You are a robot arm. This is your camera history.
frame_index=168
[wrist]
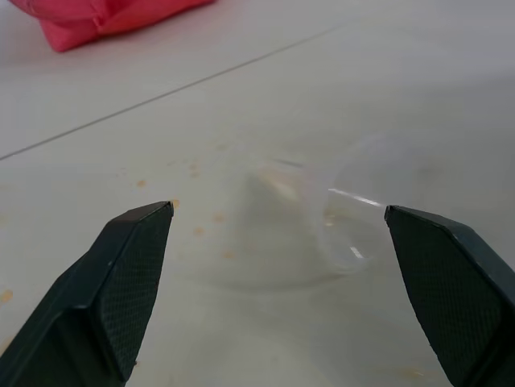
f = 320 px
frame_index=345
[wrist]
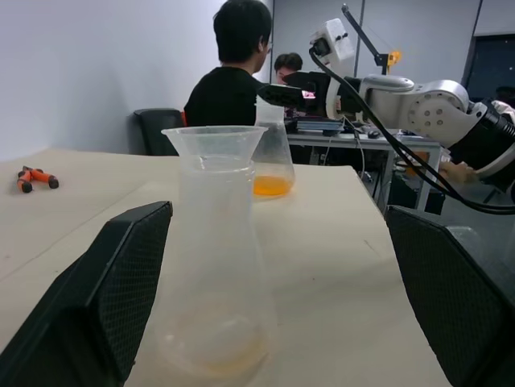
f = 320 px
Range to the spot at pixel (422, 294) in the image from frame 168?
8.1 cm

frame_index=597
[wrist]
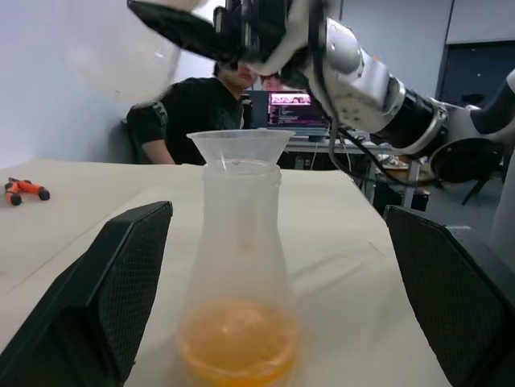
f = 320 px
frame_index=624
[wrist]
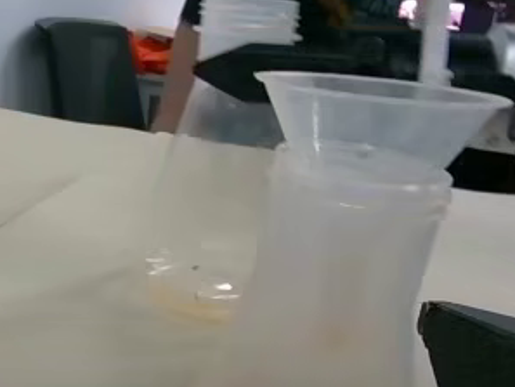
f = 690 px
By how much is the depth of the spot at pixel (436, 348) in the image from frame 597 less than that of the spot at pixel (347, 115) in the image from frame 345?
30.0 cm

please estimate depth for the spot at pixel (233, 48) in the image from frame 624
31.4 cm

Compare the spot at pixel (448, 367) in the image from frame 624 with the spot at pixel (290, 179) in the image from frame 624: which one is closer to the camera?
The spot at pixel (448, 367) in the image from frame 624

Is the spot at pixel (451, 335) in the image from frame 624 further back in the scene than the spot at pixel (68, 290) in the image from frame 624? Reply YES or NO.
NO

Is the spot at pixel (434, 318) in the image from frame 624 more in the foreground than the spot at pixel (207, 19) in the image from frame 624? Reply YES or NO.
YES

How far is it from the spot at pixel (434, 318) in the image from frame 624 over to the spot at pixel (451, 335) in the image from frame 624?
0.7 cm

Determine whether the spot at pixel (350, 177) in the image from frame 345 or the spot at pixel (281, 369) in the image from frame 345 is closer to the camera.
The spot at pixel (281, 369) in the image from frame 345

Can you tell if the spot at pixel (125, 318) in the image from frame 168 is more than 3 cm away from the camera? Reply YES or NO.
YES

